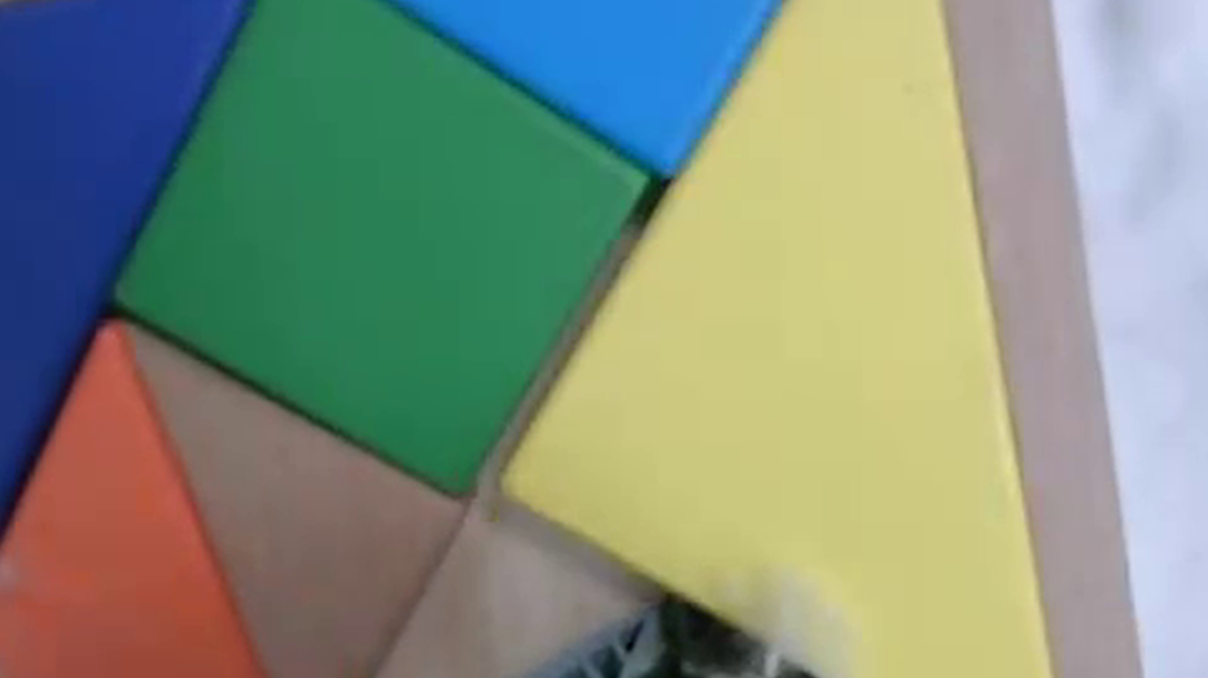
Prompt: Check this for me: is the green square narrower than 0.015 m? Format: JSON
Response: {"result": false}

Prompt: In the picture, would the yellow triangle be moved right or left to get to the green square? Format: JSON
Response: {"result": "left"}

Prompt: Using the yellow triangle as the origin, is the green square up or down along the image's vertical axis? Format: JSON
Response: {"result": "up"}

